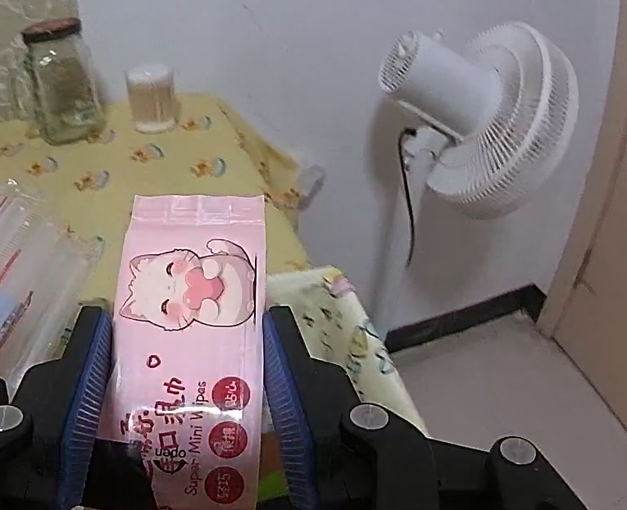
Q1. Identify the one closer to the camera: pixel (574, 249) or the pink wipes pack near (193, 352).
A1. the pink wipes pack near (193, 352)

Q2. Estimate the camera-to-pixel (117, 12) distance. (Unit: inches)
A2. ~22 in

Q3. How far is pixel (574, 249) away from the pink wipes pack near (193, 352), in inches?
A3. ~50 in

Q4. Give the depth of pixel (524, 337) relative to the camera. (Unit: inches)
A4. ~52 in

